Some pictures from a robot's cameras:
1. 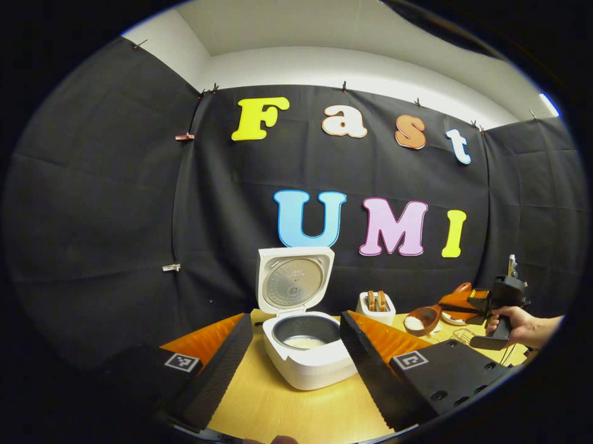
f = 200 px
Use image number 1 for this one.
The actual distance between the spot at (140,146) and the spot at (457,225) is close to 64.3 inches.
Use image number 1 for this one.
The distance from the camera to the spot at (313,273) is 22.8 inches.
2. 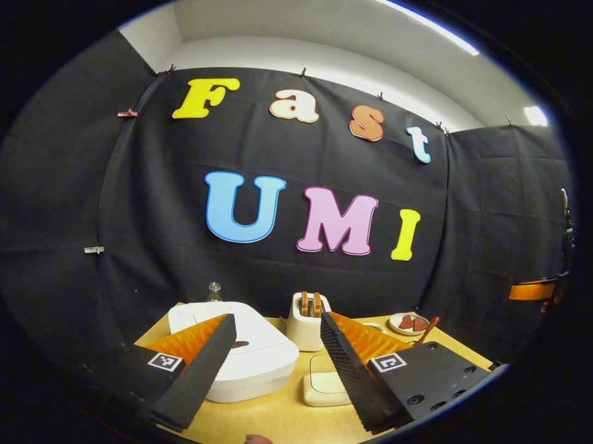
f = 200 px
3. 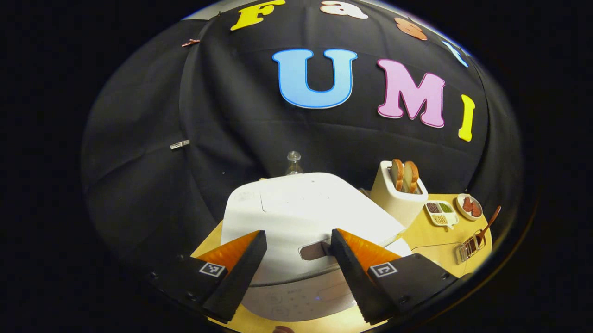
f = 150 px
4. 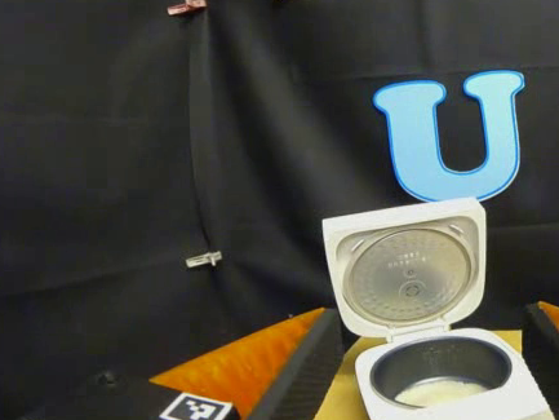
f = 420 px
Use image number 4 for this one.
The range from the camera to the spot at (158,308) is 37.8 inches.
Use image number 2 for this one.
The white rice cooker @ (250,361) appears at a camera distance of 10.0 inches.
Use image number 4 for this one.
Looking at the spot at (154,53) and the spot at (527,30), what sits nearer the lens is the spot at (527,30).
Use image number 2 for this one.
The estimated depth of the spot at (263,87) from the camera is 30.0 inches.
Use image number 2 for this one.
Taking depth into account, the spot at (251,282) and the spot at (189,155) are 26.6 inches apart.
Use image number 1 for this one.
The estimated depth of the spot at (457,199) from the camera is 33.6 inches.
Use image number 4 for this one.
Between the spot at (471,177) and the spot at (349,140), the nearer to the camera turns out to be the spot at (471,177).
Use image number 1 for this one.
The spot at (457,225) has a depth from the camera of 33.6 inches.
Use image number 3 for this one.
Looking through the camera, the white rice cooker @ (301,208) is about 8.8 inches away.
